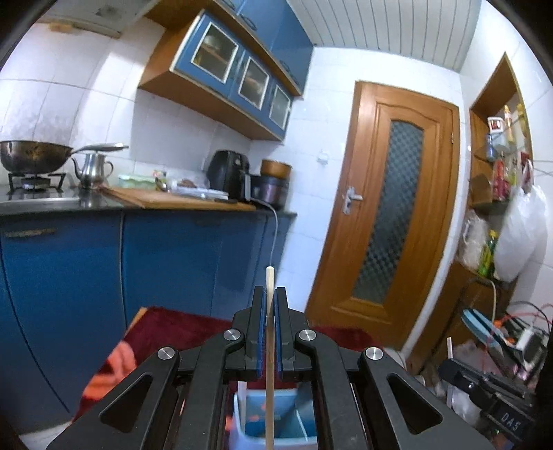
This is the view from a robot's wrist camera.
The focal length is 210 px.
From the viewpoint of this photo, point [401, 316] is 49.7 inches away.
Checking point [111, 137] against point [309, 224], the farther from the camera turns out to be point [309, 224].
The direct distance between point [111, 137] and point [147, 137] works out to 8.6 inches.
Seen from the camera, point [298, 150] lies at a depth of 60.2 inches.
